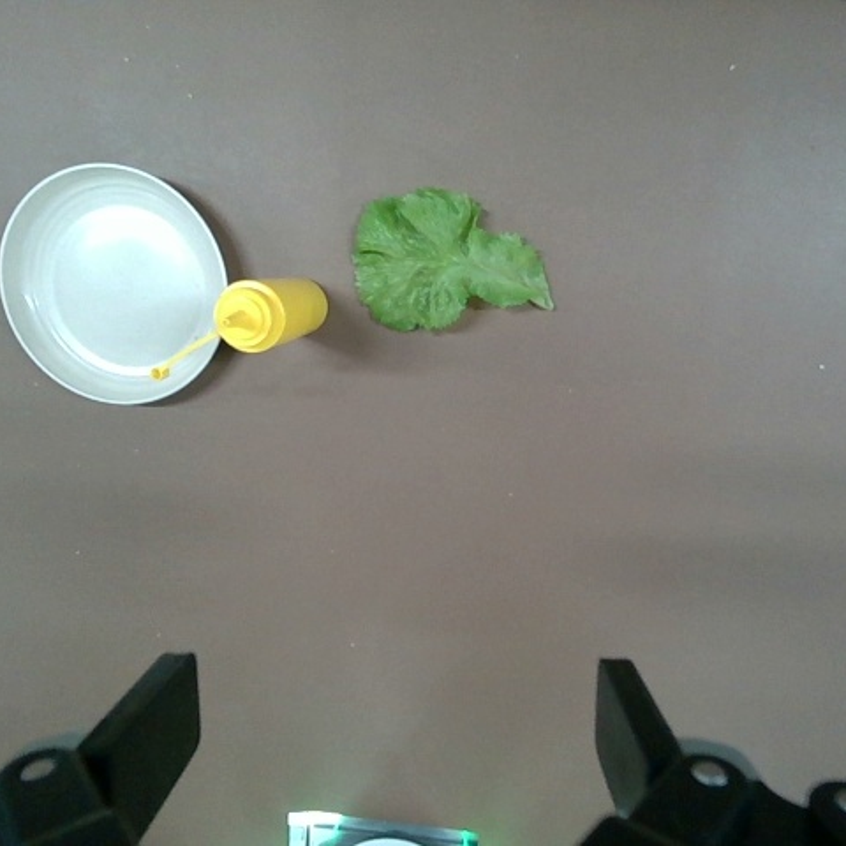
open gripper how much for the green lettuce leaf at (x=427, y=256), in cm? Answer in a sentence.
The real width of the green lettuce leaf at (x=427, y=256) is roughly 10.1 cm.

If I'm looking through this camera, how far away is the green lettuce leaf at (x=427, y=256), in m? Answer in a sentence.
Relative to the camera, the green lettuce leaf at (x=427, y=256) sits at a depth of 0.556 m.

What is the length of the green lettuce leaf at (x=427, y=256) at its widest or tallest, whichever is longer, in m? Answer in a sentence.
The span of the green lettuce leaf at (x=427, y=256) along its longest direction is 0.143 m.

